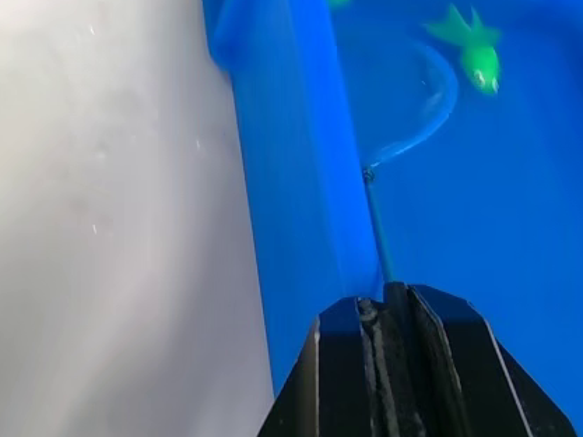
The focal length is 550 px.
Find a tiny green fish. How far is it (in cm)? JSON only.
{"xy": [469, 42], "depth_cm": 23.3}
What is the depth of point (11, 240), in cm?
16.0
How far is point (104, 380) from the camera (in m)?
0.159
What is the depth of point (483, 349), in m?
0.070
